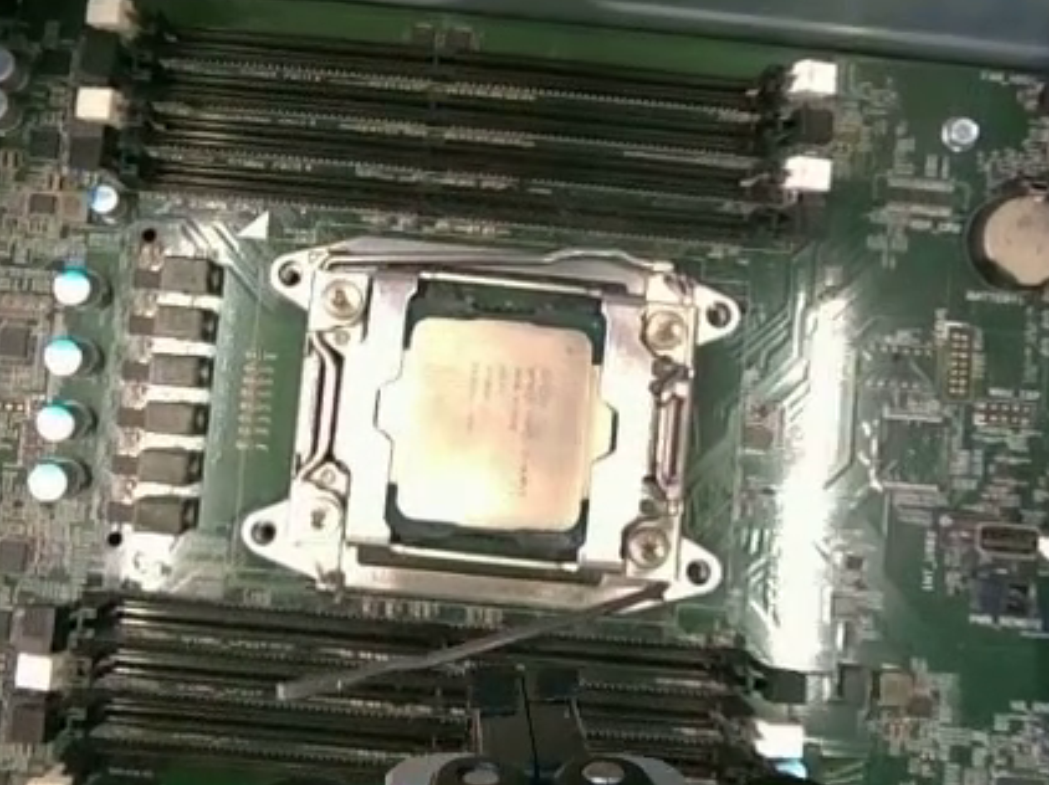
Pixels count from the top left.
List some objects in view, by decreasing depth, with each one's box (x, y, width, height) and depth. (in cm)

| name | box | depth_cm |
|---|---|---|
| black RAM slot | [149, 84, 646, 73] | 21.6 |
| cylindrical capacitor | [87, 181, 42, 43] | 20.8 |
| cylindrical capacitor | [52, 266, 55, 42] | 20.7 |
| metal CPU socket bracket | [241, 238, 500, 371] | 20.7 |
| cylindrical capacitor | [42, 335, 60, 43] | 20.5 |
| cylindrical capacitor | [35, 400, 59, 42] | 20.5 |
| cylindrical capacitor | [27, 460, 62, 44] | 20.4 |

